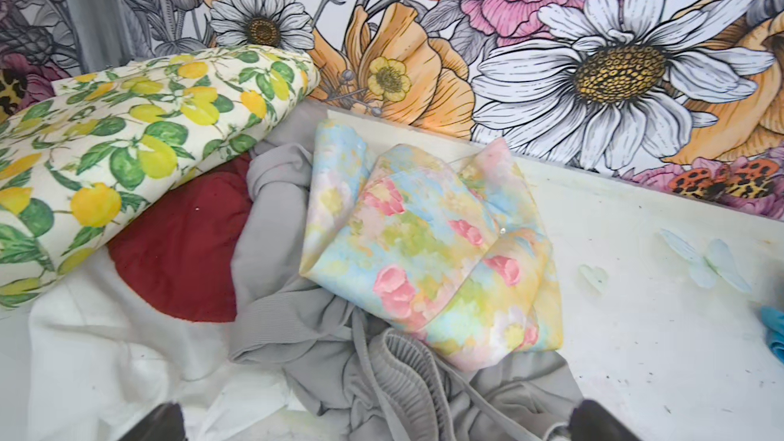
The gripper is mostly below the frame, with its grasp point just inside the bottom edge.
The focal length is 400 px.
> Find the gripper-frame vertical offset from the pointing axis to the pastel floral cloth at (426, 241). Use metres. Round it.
Shift 0.08 m down.
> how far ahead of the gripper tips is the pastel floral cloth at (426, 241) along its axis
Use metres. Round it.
Roughly 0.20 m.
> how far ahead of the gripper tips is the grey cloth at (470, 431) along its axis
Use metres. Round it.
Roughly 0.12 m.
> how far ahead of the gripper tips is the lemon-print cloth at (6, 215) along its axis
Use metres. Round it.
Roughly 0.10 m.
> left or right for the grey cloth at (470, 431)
Going by the photo, right.
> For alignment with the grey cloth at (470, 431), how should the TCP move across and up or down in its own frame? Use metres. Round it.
Shift 0.07 m to the right and 0.18 m down.
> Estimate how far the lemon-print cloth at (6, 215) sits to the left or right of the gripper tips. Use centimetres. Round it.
That's 17 cm to the left.
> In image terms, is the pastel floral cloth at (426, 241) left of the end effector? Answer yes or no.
no
